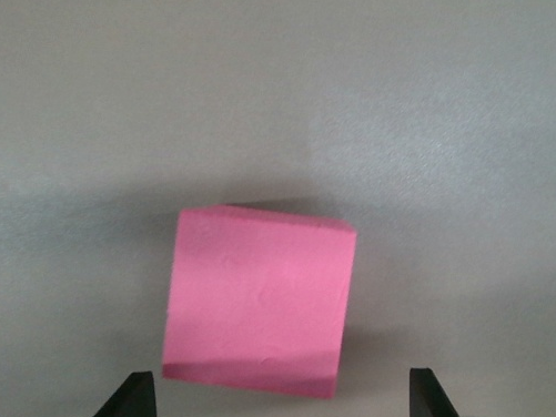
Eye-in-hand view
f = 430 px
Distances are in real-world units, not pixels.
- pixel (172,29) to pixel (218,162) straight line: 2.5 inches.
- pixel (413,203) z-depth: 7.7 inches.
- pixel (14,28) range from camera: 8.0 inches.
